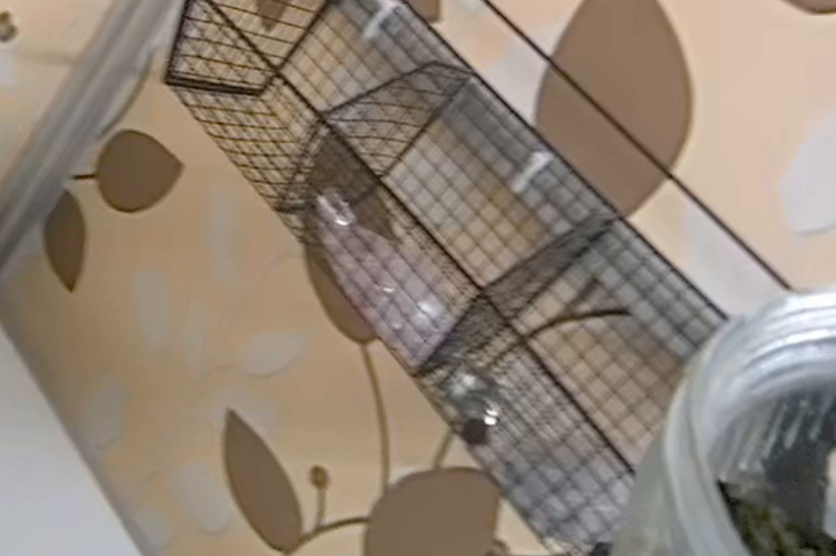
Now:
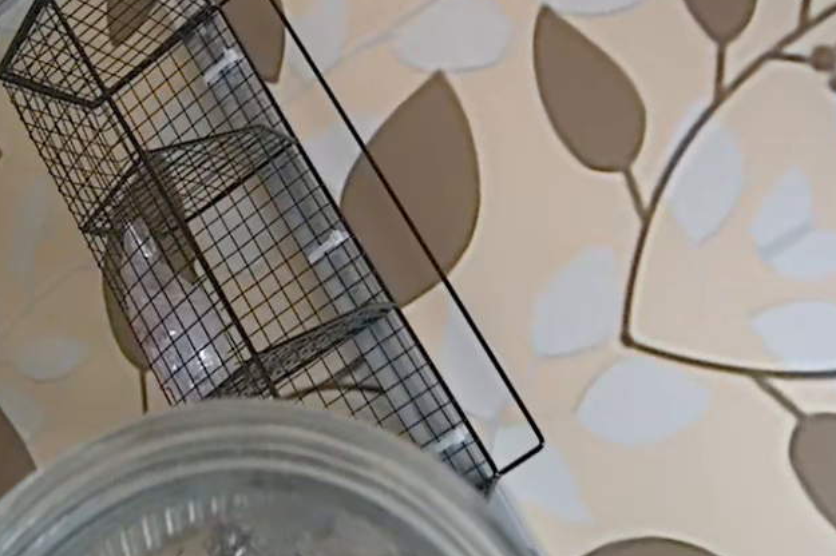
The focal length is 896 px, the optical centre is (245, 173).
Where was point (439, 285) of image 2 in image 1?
[665, 183]
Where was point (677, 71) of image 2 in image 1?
out of view
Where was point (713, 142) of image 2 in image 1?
out of view
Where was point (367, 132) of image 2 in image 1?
[548, 44]
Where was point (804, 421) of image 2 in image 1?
out of view
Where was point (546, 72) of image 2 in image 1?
out of view
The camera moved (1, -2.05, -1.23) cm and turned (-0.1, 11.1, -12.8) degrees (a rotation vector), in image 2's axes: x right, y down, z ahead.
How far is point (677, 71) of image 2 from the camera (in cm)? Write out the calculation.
In image 1: out of view, so can't triangulate
Depth ≈ 55.1 cm
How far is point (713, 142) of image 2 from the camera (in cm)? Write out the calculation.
In image 1: out of view, so can't triangulate
Depth ≈ 54.0 cm
